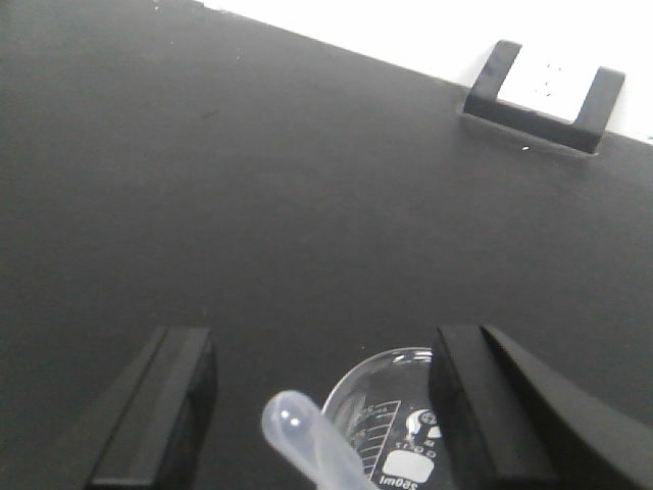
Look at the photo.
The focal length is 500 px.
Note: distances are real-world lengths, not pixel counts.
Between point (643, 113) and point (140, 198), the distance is 55.0 cm.
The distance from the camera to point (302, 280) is 32.8 cm.
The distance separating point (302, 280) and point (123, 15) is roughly 55.7 cm.
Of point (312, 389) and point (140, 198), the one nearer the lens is point (312, 389).
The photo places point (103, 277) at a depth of 30.5 cm.
